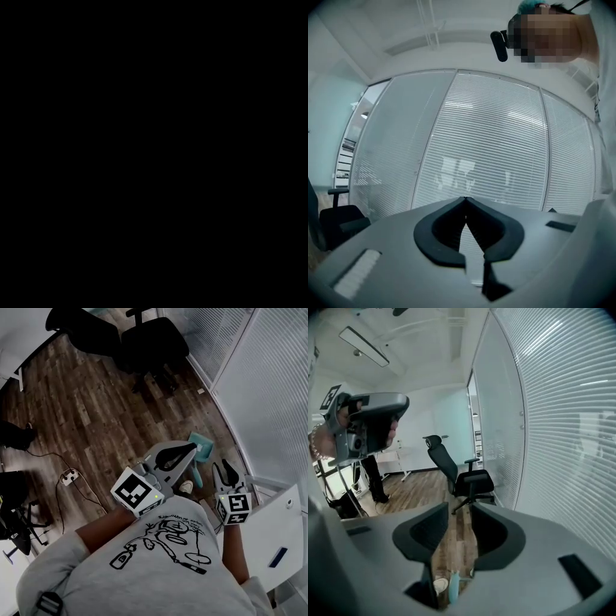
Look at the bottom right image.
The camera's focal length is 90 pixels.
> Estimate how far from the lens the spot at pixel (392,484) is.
221.3cm
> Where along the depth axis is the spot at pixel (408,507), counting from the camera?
138.5cm
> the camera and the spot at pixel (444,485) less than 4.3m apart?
yes
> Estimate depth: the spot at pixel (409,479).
243.5cm
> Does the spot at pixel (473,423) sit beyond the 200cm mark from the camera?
yes
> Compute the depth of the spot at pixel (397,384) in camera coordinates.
189.9cm
